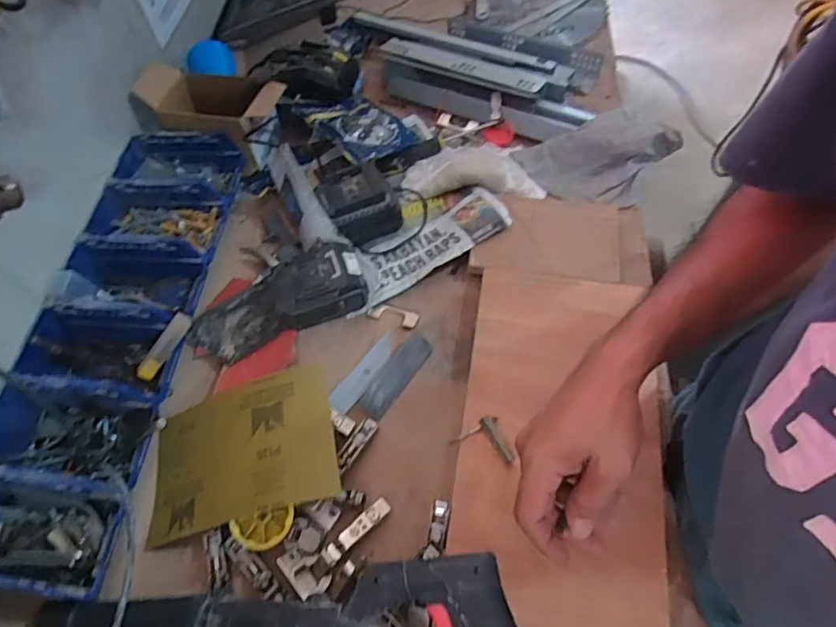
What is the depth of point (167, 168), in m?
0.75
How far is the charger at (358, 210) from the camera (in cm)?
70.9
